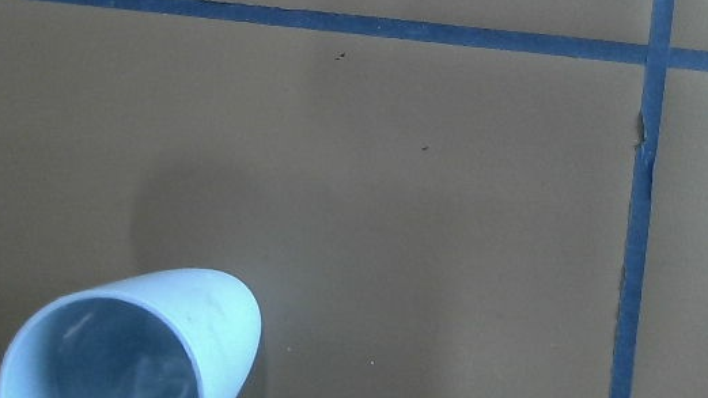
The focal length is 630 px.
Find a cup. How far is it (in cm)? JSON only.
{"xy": [143, 359], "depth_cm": 30.0}
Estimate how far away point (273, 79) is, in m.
0.329
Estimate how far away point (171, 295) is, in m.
0.244
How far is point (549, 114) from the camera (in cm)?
31.6
